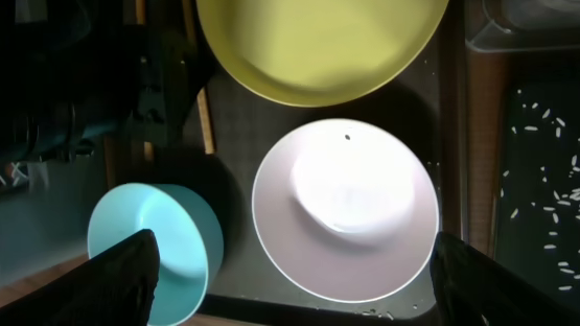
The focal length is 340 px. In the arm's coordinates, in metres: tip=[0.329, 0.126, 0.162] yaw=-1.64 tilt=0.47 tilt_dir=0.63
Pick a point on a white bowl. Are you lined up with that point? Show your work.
White bowl: at (346, 214)
Where the gripper would land: (362, 168)
Error right in the picture ≈ -0.012 m
Error up in the picture ≈ -0.036 m
Picture right, in the arm's axes = (cos(yaw), sin(yaw)) = (cos(-1.64), sin(-1.64)) = (-0.069, -0.998)
Picture up, in the arm's axes = (-sin(yaw), cos(yaw)) = (0.998, -0.069)
Move = error right × picture right + error up × picture up = -0.012 × (-0.069, -0.998) + (-0.036) × (0.998, -0.069) = (-0.035, 0.014) m
Target = tip + move = (0.329, 0.126) + (-0.035, 0.014) = (0.294, 0.140) m
Length of the move = √((-0.035)² + 0.014²) = 0.038 m
Lined up (within 0.02 m)? 0.038 ≥ 0.02, so no
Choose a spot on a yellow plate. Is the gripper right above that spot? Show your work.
Yellow plate: at (320, 17)
Where the gripper would land: (362, 168)
Error right in the picture ≈ -0.032 m
Error up in the picture ≈ 0.113 m
Picture right, in the arm's axes = (cos(yaw), sin(yaw)) = (cos(-1.64), sin(-1.64)) = (-0.069, -0.998)
Picture up, in the arm's axes = (-sin(yaw), cos(yaw)) = (0.998, -0.069)
Move = error right × picture right + error up × picture up = -0.032 × (-0.069, -0.998) + 0.113 × (0.998, -0.069) = (0.115, 0.024) m
Target = tip + move = (0.329, 0.126) + (0.115, 0.024) = (0.444, 0.150) m
Length of the move = √(0.115² + 0.024²) = 0.117 m
Lined up (within 0.02 m)? 0.117 ≥ 0.02, so no
